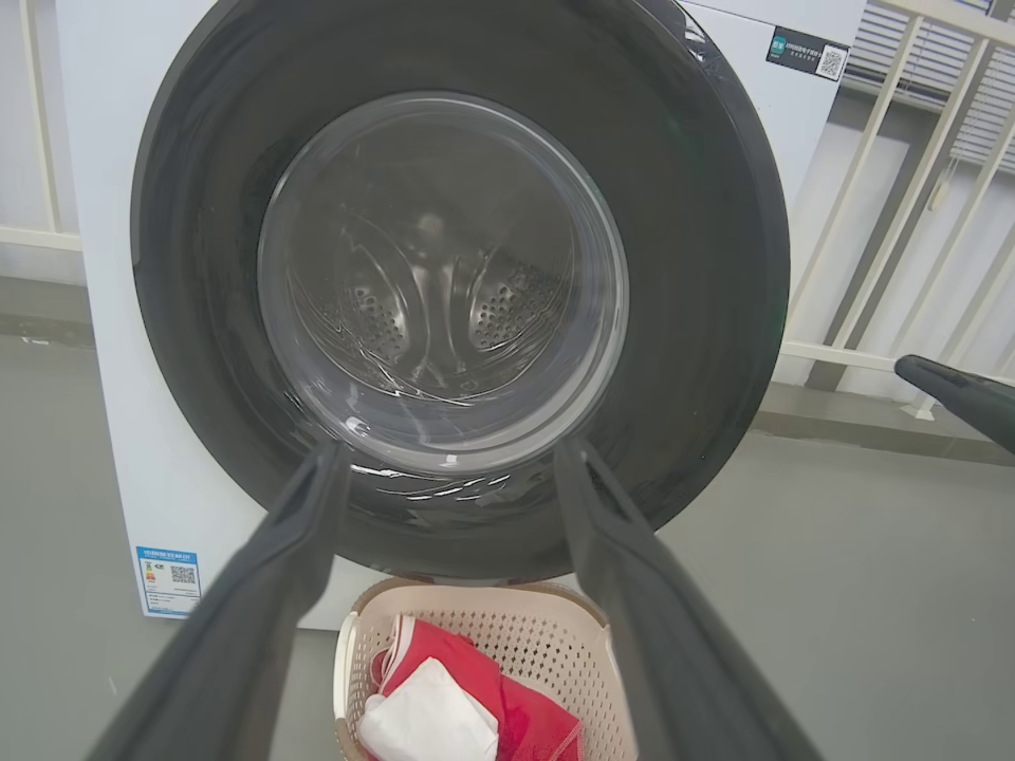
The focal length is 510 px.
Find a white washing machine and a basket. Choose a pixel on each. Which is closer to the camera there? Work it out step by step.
White washing machine: at (434, 197), depth: about 44.3 cm
Basket: at (537, 627), depth: about 64.4 cm
Compare the depths: 44.3 < 64.4
Answer: white washing machine
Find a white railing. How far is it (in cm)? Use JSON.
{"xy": [993, 33], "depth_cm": 117.3}
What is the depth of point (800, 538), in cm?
107.5
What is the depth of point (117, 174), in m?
0.410
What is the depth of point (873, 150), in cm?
144.4
